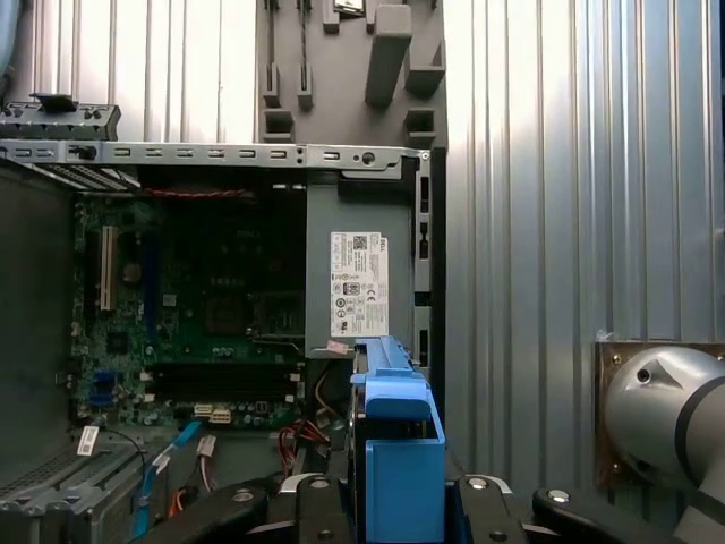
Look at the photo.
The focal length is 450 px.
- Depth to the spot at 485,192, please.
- 502 mm.
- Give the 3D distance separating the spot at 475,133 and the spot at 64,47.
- 464 mm.
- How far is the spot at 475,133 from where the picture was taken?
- 504 mm.
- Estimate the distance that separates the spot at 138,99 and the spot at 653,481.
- 689 mm.
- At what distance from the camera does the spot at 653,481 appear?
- 466 mm.
